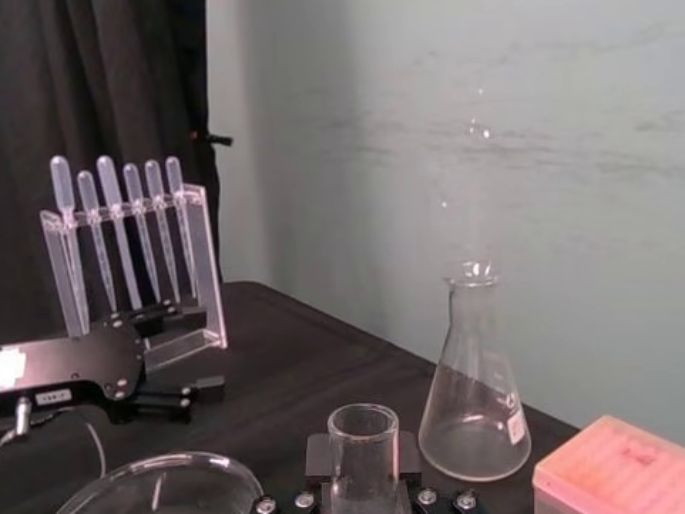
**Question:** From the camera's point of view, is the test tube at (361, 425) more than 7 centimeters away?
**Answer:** Yep

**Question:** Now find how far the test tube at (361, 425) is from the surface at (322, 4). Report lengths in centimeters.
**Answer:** Approximately 100.7 centimeters

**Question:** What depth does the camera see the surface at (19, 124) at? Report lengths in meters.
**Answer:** Approximately 1.059 meters

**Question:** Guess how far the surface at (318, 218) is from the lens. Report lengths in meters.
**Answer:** Approximately 1.213 meters

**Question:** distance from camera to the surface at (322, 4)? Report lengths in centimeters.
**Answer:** Approximately 102.2 centimeters

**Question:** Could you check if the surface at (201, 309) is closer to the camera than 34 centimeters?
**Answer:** Nope

